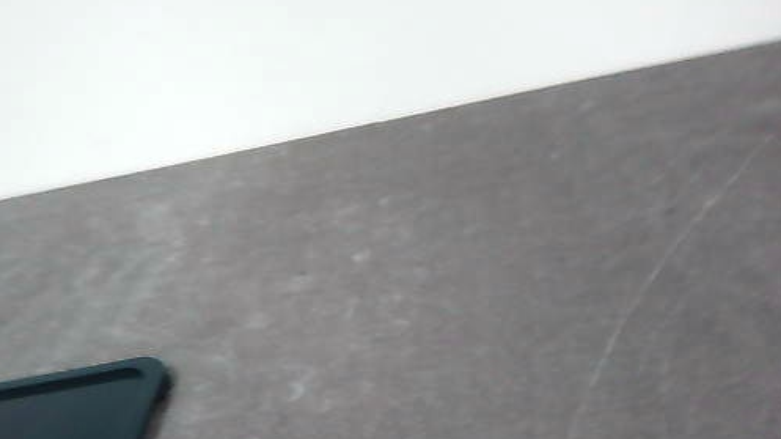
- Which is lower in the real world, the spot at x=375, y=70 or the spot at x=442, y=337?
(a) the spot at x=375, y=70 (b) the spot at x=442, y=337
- (b)
